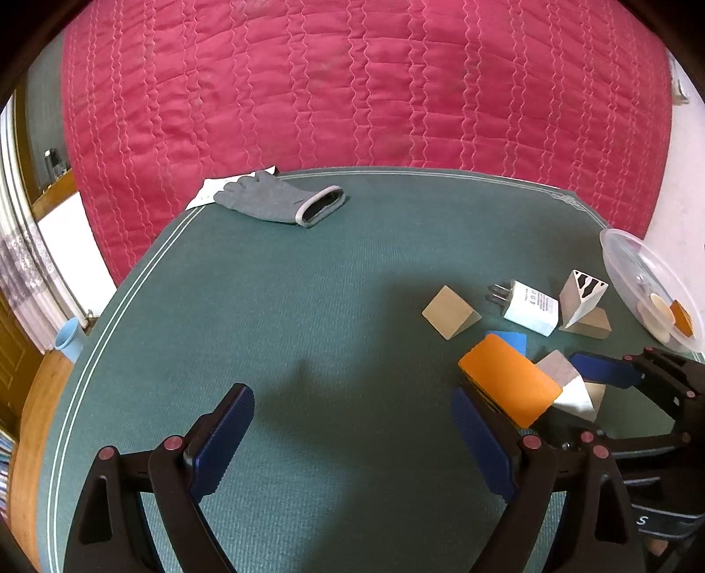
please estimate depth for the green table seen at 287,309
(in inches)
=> 8.1 in
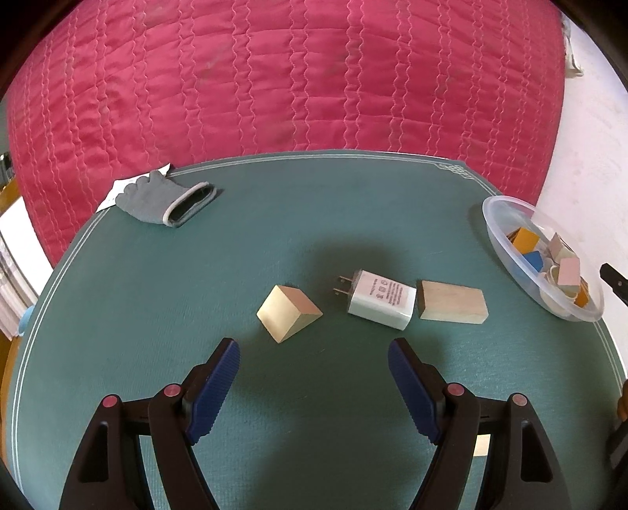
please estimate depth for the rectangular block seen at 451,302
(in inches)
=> 6.4 in
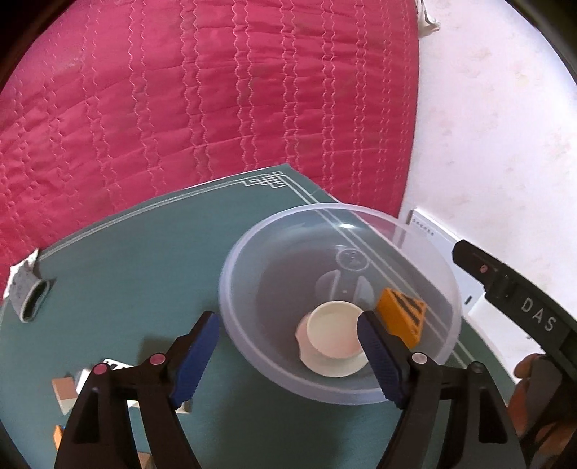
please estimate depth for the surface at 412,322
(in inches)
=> 5.9 in
